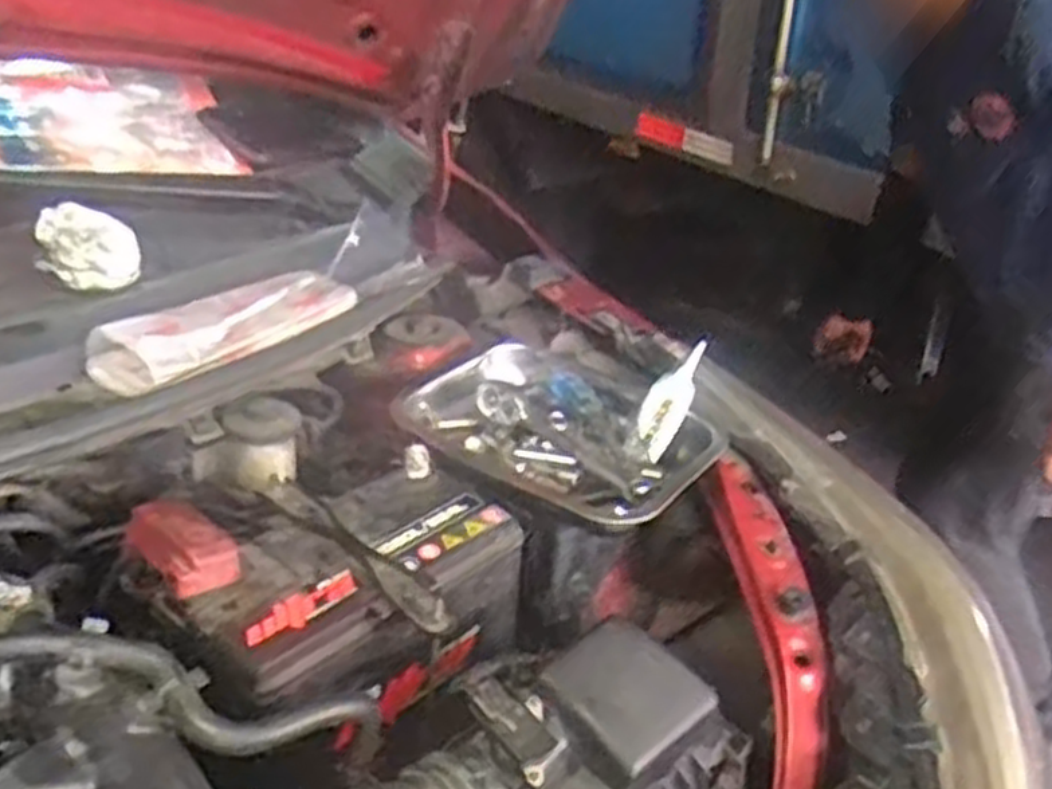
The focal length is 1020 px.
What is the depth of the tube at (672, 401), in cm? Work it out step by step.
Endpoints: (707, 340), (643, 455)
True size ~ 11.5 cm
Size in the image = sqrt((707 - 643)**2 + (455 - 340)**2) = 132 px
Distance from the camera = focal length * true size / size in the image = 1020 * 11.5 / 132 = 88.9 cm
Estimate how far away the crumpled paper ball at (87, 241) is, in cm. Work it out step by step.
Endpoints: (33, 239), (138, 239)
True size ~ 7.4 cm
Size in the image = 138 - 33 = 105 px
Distance from the camera = focal length * true size / size in the image = 1020 * 7.4 / 105 = 71.9 cm
